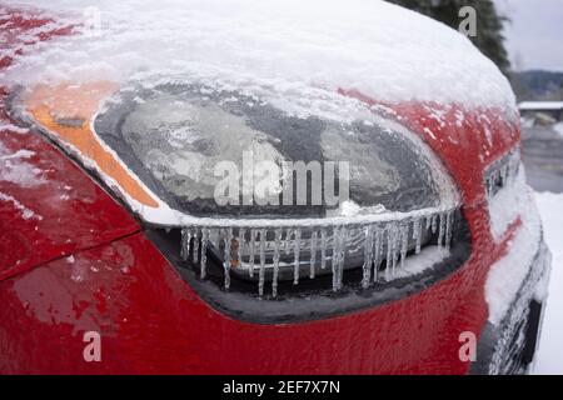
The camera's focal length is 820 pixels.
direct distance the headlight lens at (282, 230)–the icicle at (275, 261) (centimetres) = 3.4
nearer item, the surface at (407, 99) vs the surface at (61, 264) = surface at (61, 264)
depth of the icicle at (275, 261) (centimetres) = 85.3
